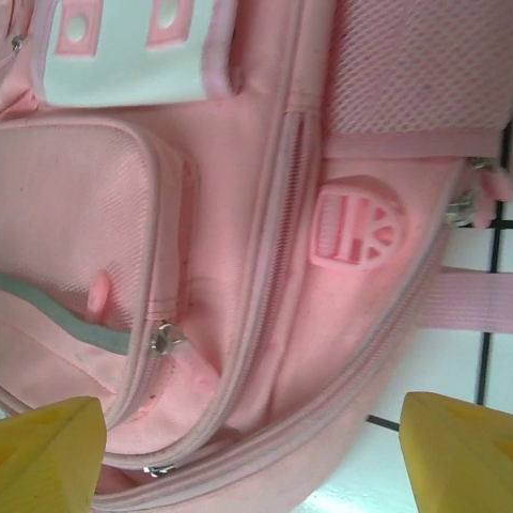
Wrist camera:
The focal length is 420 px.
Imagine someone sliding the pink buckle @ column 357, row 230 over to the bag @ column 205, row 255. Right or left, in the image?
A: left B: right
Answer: A
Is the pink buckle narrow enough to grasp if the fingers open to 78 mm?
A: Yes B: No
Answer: A
